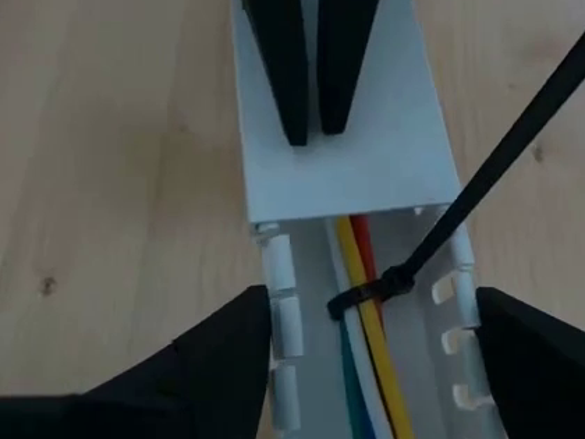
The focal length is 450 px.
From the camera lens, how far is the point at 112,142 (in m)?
0.165

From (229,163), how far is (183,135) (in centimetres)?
2.0

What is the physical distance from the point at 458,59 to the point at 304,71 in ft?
0.362

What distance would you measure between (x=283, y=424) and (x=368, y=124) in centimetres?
6.9

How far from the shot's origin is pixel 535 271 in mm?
147

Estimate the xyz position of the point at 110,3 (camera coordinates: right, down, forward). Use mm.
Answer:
(-73, -87, 189)

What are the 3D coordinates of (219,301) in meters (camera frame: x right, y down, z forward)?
(-0.023, 0.026, 0.144)

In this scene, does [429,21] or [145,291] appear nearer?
[145,291]

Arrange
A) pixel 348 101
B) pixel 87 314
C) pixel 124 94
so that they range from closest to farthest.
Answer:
1. pixel 348 101
2. pixel 87 314
3. pixel 124 94

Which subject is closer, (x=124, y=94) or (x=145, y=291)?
(x=145, y=291)

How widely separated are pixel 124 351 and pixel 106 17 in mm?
131

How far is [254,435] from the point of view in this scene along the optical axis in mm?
91

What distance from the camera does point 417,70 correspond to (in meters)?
0.113

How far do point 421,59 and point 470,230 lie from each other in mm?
65

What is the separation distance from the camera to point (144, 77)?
0.176 m

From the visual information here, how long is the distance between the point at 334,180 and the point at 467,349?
0.154 ft

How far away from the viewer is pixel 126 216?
0.155m

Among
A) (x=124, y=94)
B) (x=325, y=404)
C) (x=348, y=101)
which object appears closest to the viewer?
(x=348, y=101)

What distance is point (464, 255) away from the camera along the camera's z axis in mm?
100

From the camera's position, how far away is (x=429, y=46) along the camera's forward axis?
182 millimetres

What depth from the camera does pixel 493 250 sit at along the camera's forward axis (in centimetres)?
15.0

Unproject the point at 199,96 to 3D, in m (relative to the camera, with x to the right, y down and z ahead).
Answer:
(-0.034, -0.045, 0.173)

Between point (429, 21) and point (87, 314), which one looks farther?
point (429, 21)
